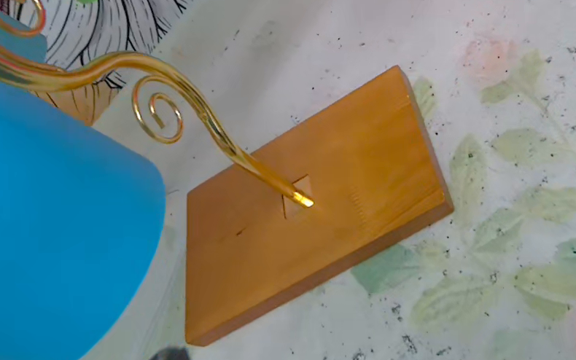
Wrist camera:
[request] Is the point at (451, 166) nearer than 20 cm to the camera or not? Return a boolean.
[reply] false
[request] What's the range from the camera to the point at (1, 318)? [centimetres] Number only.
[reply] 17.8
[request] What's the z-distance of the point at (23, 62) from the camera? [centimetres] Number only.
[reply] 24.3
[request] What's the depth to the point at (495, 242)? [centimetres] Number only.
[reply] 29.5
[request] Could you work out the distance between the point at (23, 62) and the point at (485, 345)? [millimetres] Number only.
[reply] 264
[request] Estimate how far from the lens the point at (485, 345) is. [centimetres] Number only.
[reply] 27.9
